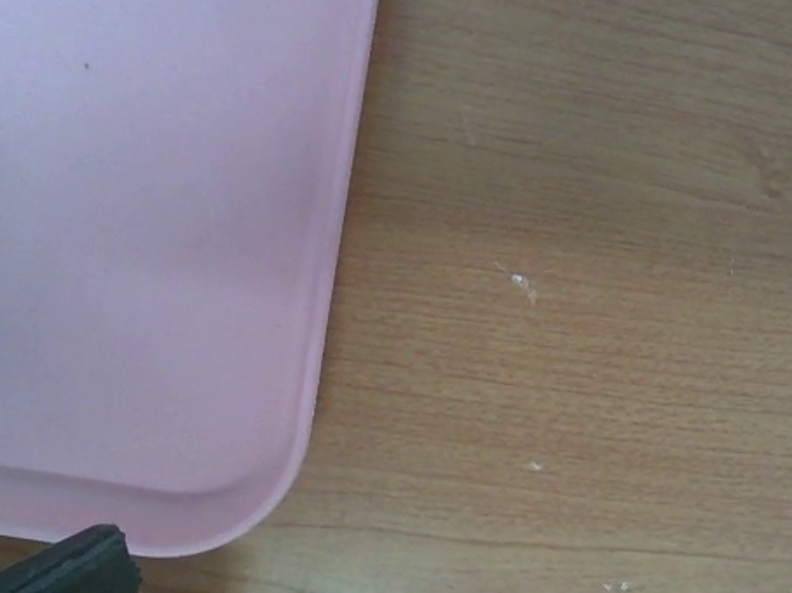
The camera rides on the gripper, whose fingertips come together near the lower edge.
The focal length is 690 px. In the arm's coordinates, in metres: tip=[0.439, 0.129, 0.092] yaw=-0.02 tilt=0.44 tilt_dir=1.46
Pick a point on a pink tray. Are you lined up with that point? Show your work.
Pink tray: pixel (133, 93)
Spot straight below the gripper: (457, 467)
Offset right in the picture ≈ -0.080 m
Offset up in the picture ≈ 0.091 m
Picture right, in the arm's axes = (cos(yaw), sin(yaw)) = (cos(-0.02), sin(-0.02)) = (1.000, -0.020)
Picture up, in the arm's axes = (-sin(yaw), cos(yaw)) = (0.020, 1.000)
Move = offset right × picture right + offset up × picture up = -0.080 × (1.000, -0.020) + 0.091 × (0.020, 1.000) = (-0.078, 0.093) m
New position = tip + move = (0.439, 0.129) + (-0.078, 0.093) = (0.361, 0.222) m
Length of the move = √((-0.078)² + 0.093²) = 0.121 m
Lined up (within 0.02 m)? 0.121 ≥ 0.02, so no
